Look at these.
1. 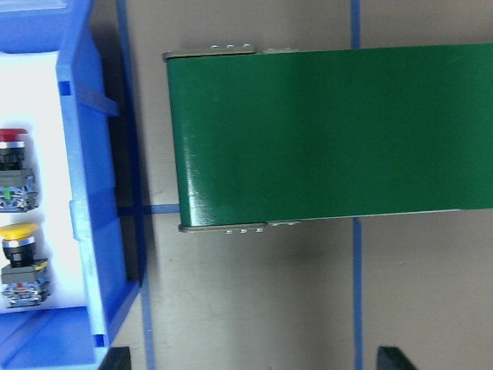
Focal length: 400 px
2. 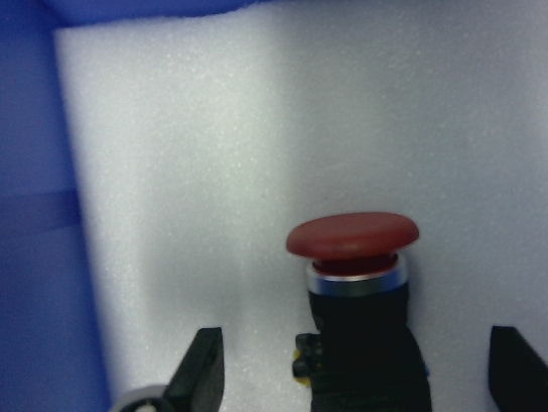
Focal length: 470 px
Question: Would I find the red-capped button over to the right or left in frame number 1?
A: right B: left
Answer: B: left

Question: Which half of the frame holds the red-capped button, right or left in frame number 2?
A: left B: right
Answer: B: right

